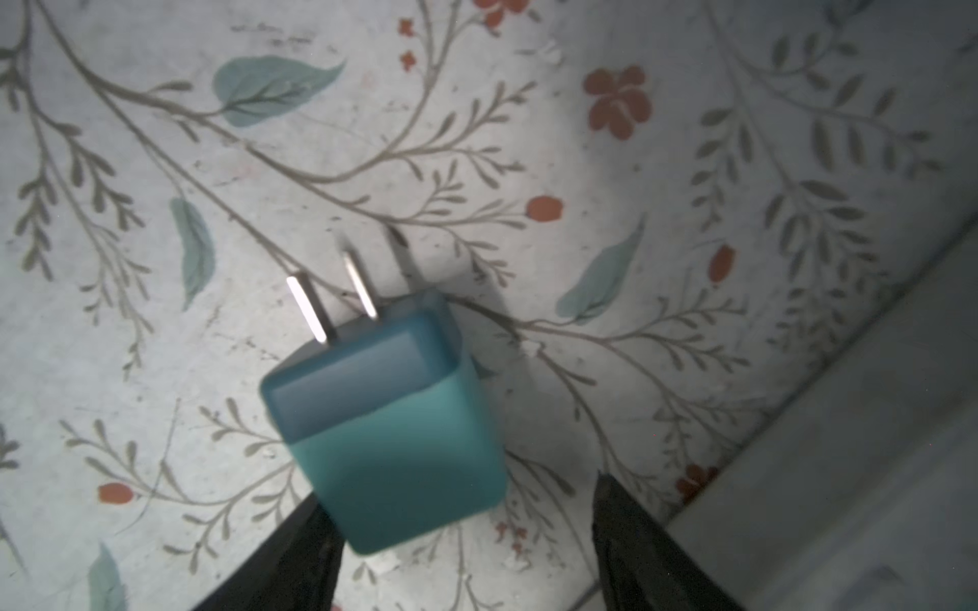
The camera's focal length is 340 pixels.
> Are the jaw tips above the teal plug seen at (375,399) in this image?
No
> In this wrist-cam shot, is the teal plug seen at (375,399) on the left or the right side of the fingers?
Left
